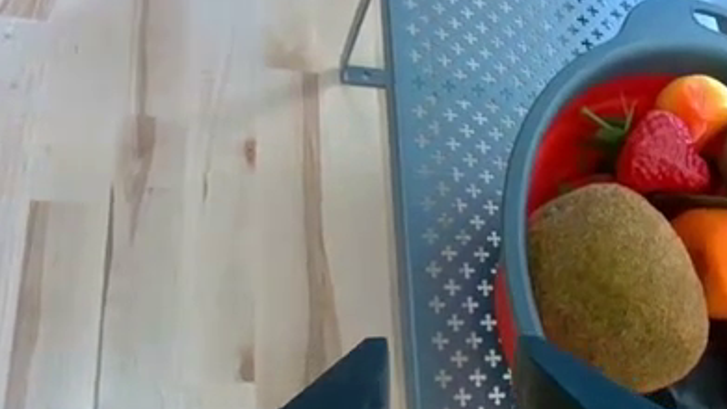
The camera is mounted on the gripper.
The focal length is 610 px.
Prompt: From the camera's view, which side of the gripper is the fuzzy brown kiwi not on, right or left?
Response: Left.

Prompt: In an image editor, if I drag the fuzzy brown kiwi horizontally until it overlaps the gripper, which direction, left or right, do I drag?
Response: Left.

